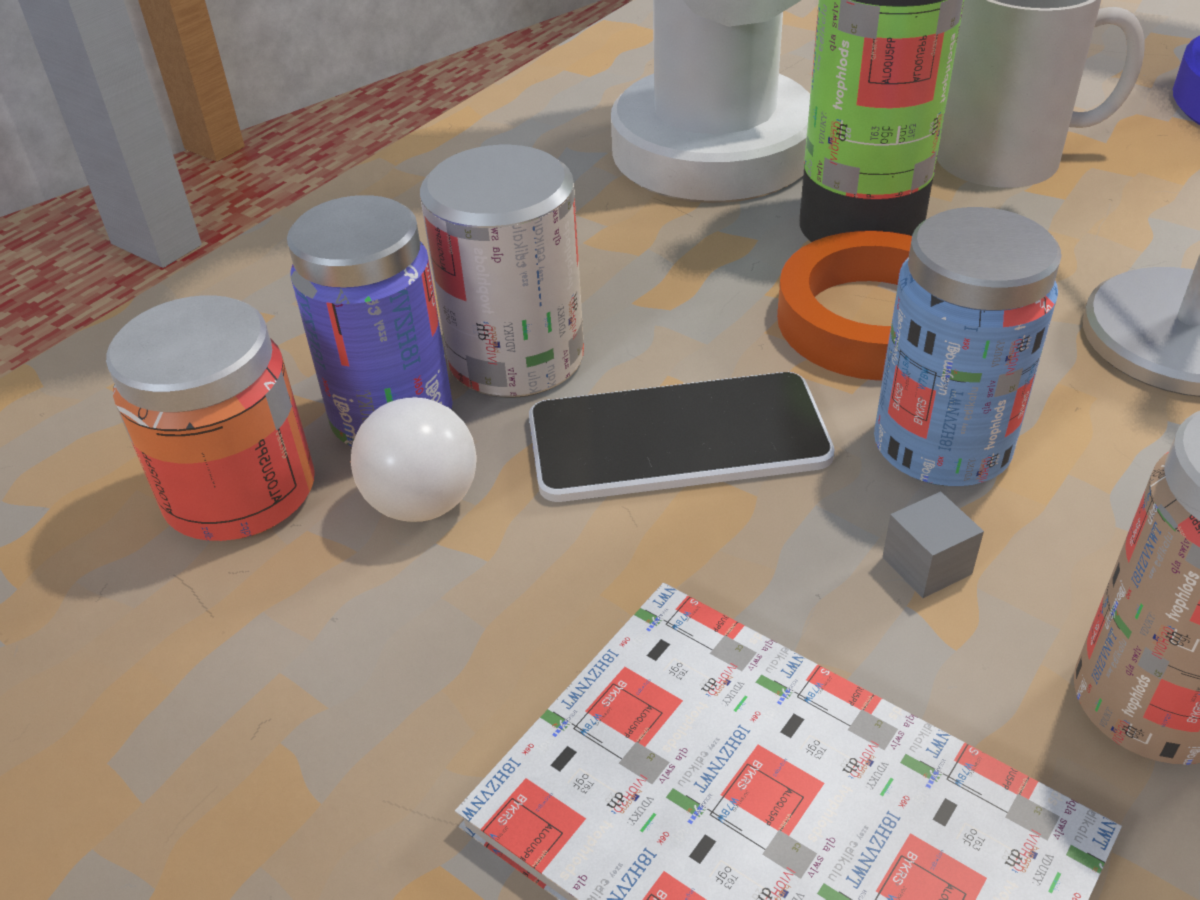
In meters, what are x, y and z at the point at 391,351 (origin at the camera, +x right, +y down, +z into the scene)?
(-0.096, -0.045, 0.526)

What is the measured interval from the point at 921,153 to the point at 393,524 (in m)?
0.358

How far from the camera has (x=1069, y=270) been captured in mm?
665

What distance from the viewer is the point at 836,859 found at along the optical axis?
392 millimetres

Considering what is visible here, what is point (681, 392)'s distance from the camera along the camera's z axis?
0.585 m

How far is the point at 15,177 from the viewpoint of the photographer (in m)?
2.540

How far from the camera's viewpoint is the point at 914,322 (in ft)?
1.603

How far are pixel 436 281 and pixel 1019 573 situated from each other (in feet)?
1.005

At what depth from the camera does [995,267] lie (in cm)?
46.6

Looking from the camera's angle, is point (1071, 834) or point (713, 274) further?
point (713, 274)

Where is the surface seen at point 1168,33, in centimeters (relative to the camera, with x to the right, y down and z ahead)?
(44.4, -32.5, 89.5)

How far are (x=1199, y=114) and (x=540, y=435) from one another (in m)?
0.533

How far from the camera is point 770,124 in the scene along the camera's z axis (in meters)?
0.737

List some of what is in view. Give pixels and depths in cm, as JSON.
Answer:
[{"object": "ball", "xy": [413, 459], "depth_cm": 49.8}, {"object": "mug", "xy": [1025, 86], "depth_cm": 68.9}]

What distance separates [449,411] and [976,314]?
23.1cm

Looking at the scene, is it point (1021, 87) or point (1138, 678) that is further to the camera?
point (1021, 87)

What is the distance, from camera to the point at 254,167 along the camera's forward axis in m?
2.684

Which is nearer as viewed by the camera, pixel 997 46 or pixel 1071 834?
pixel 1071 834
